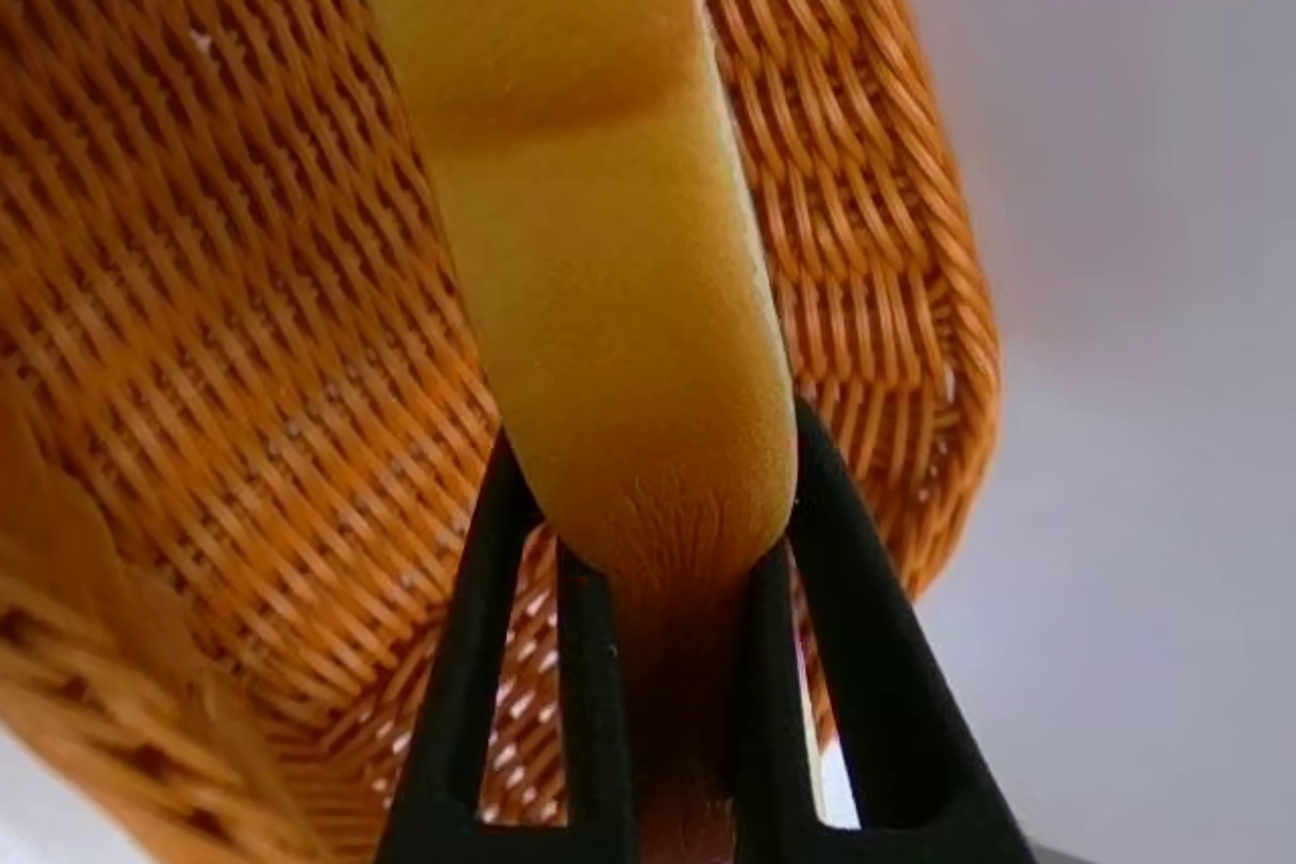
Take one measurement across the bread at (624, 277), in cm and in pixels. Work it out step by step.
True size ≈ 2.1 cm
Edges: (473, 323), (755, 238)
Size in the image = √((755 - 473)² + (323 - 238)²) = 295 px
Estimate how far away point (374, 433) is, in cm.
26.5
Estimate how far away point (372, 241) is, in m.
0.255
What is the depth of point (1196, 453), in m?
0.297
